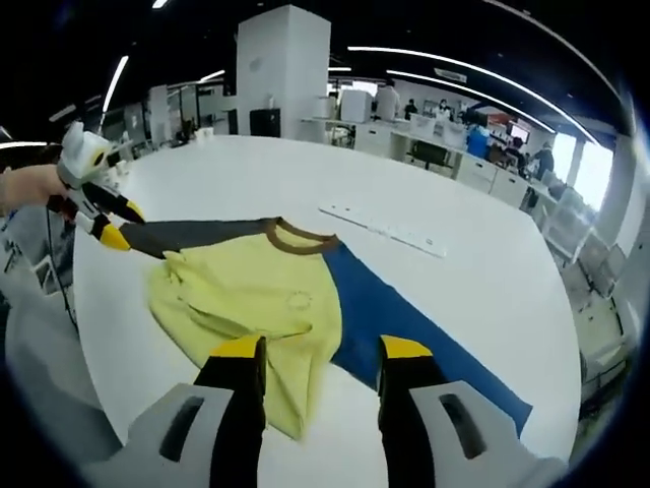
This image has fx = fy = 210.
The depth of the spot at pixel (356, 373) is 8.3 in.
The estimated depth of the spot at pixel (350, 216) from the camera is 18.8 in.
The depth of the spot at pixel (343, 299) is 11.6 in.
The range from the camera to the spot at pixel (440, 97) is 169.4 in.
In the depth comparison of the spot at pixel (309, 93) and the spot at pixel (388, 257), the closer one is the spot at pixel (388, 257).
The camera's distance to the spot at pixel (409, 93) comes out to 184.6 in.
